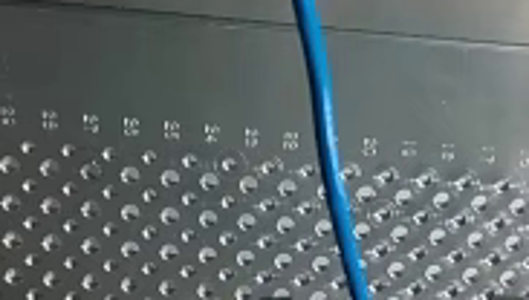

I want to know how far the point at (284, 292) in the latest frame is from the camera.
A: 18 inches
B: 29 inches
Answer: A
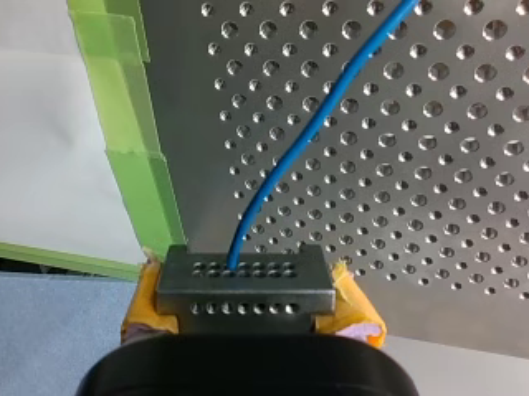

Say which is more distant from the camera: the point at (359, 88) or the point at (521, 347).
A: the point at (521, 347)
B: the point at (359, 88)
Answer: A
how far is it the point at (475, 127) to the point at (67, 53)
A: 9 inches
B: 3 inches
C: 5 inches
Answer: A
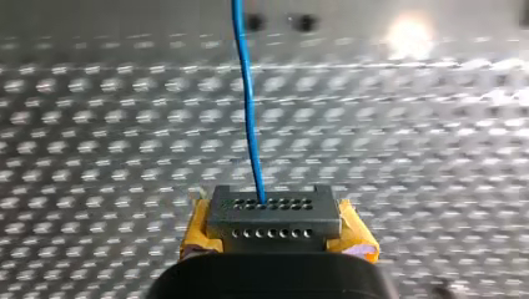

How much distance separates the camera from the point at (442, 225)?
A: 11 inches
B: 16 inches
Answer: A
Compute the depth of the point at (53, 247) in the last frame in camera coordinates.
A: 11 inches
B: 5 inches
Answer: A
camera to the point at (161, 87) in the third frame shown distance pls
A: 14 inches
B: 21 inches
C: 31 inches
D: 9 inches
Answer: D
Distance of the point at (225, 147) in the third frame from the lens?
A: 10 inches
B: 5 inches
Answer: A
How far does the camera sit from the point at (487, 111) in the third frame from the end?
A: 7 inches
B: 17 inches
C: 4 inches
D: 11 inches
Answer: B
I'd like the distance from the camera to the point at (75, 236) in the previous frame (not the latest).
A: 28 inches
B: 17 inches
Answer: B
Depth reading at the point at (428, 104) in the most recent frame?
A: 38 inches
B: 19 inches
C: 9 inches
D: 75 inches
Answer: C
